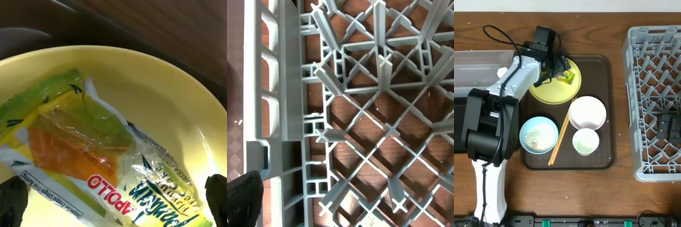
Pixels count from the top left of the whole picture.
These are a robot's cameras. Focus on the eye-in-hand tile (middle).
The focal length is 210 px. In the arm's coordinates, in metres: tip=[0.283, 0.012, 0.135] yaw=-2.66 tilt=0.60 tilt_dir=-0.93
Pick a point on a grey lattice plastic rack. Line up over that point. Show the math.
Grey lattice plastic rack: pixel (385, 74)
Spot straight below the gripper: (372, 164)
Gap right in the image ≈ 0.014 m
Gap up in the image ≈ 0.082 m
Image right, in the arm's axes = (cos(yaw), sin(yaw)) = (cos(-2.66), sin(-2.66)) = (-0.886, -0.463)
Image up, in the arm's axes = (-sin(yaw), cos(yaw)) = (0.463, -0.886)
Move = gap right × image right + gap up × image up = 0.014 × (-0.886, -0.463) + 0.082 × (0.463, -0.886) = (0.026, -0.079) m
Target = tip + move = (0.283, 0.012) + (0.026, -0.079) = (0.309, -0.067) m
Length of the move = √(0.026² + (-0.079)²) = 0.083 m
Already lined up (within 0.02 m)? 0.083 ≥ 0.02, so no
